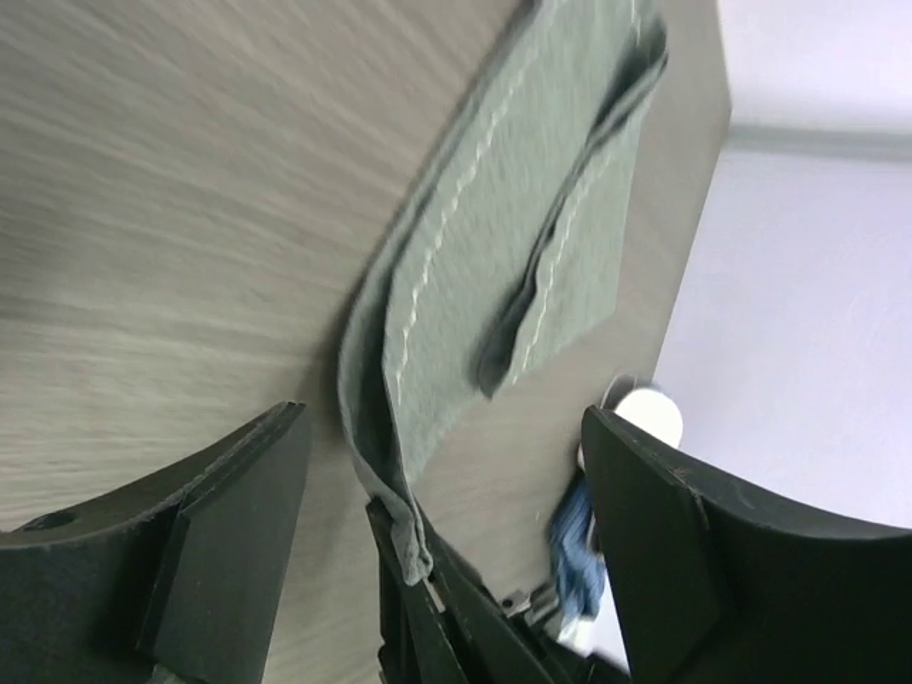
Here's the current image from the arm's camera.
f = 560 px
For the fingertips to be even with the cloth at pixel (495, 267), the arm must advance 19 cm.
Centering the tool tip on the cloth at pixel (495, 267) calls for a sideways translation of 3 cm right.
